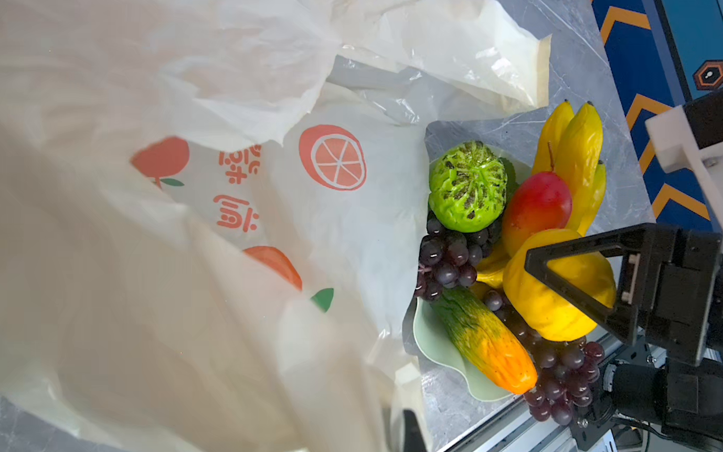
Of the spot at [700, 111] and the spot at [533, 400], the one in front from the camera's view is the spot at [700, 111].
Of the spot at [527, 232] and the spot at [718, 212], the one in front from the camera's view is the spot at [718, 212].
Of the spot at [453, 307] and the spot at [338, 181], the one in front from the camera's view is the spot at [338, 181].
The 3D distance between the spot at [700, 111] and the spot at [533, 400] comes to 0.237 m.
